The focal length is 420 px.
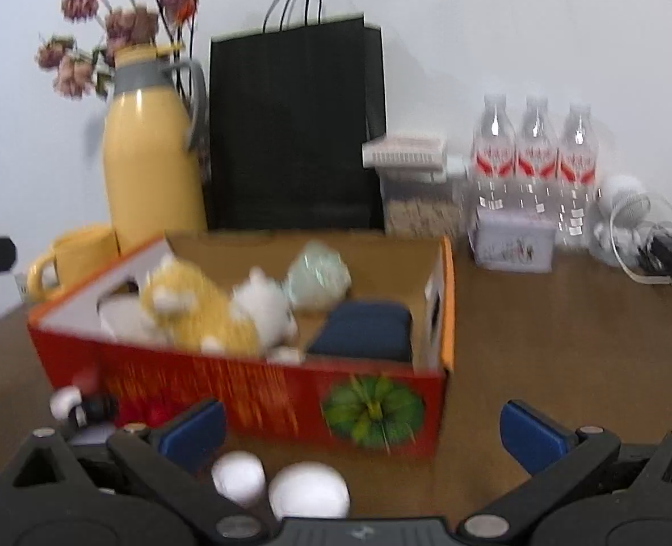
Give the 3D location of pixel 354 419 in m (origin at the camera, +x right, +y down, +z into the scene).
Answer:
(0.010, 0.083, 0.229)

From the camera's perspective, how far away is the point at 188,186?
540 mm

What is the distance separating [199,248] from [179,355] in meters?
0.26

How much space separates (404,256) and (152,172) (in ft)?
1.10

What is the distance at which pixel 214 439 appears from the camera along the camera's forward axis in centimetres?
11.7

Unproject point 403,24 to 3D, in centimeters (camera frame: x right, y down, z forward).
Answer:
(9.5, -38.2, 56.0)

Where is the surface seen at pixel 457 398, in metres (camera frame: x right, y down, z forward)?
(0.088, 0.091, 0.289)

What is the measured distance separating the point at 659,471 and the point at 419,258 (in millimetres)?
367

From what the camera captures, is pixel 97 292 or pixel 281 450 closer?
pixel 281 450

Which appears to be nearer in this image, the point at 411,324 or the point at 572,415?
the point at 572,415

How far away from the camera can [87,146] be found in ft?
2.73

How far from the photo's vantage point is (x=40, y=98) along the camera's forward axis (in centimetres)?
83.2

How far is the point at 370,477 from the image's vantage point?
227 mm

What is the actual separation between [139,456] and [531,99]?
62.1 centimetres

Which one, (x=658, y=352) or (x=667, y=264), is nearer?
(x=658, y=352)

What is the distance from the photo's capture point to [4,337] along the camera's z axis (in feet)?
1.32

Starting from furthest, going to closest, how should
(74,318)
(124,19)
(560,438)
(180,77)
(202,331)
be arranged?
(180,77), (124,19), (74,318), (202,331), (560,438)

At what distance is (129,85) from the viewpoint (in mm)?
474

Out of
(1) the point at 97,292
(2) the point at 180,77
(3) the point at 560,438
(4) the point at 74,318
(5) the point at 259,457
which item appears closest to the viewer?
(3) the point at 560,438

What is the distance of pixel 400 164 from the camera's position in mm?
493

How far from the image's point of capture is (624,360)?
0.31 metres

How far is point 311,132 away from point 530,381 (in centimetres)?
42.3

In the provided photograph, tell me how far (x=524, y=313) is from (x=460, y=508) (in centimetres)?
25.4
